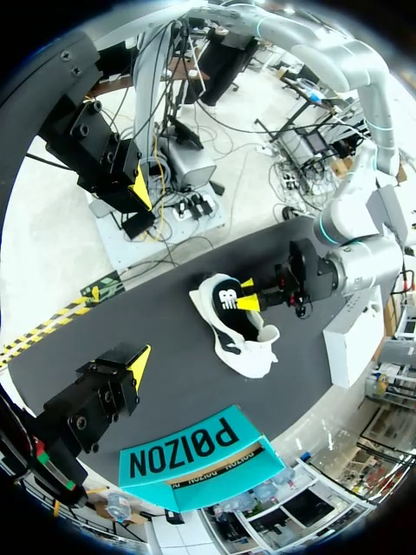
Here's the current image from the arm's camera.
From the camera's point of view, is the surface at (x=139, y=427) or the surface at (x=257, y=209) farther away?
the surface at (x=257, y=209)
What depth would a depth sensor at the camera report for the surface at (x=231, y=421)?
0.367 m
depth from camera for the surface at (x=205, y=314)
0.364 m
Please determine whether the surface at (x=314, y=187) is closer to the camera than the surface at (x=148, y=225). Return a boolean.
false
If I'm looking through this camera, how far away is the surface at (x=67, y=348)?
0.319 m
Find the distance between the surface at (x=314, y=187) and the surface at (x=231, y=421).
2.050 m
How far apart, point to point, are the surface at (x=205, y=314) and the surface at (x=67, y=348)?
0.356 m
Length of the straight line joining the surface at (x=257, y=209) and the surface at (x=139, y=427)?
1.543 m
